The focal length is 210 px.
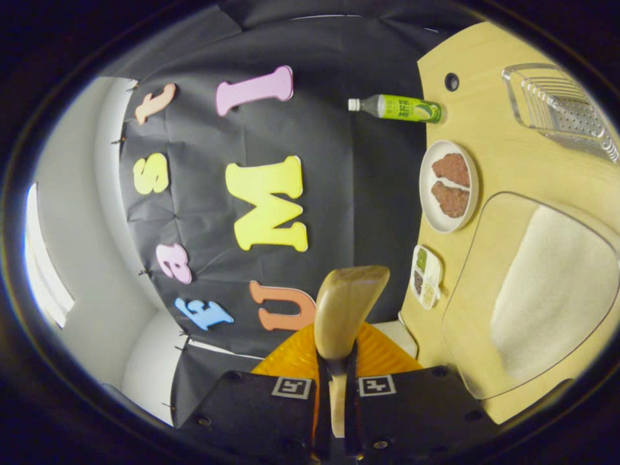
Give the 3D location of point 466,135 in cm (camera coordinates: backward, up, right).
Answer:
(-26.5, 21.7, 29.0)

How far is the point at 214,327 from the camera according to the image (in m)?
0.984

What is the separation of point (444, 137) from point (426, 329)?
583 millimetres

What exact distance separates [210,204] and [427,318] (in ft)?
2.848

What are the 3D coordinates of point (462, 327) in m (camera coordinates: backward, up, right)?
(-0.294, -0.224, 0.306)

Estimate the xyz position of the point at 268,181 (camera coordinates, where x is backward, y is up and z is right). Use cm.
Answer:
(-66.2, 19.4, -14.0)

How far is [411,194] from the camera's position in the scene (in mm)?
580

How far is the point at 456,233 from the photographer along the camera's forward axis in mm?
354

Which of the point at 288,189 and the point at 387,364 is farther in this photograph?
the point at 288,189

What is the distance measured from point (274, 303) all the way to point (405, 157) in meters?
0.813

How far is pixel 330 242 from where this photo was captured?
0.694m

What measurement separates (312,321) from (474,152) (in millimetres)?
892

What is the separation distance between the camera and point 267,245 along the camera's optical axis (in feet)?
2.498

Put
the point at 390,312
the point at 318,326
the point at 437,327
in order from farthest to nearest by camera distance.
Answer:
the point at 390,312
the point at 437,327
the point at 318,326

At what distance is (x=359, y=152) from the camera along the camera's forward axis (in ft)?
1.846

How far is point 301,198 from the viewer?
25.92 inches

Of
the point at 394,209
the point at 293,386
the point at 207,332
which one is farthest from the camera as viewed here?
the point at 207,332

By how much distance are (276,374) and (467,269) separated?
400 millimetres

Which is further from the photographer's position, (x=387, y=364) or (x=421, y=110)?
(x=421, y=110)

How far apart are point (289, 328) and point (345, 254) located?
1.680 ft

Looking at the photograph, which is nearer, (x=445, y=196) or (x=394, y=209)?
(x=445, y=196)

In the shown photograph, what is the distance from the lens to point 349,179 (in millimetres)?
603

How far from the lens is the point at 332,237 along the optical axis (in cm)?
68.6
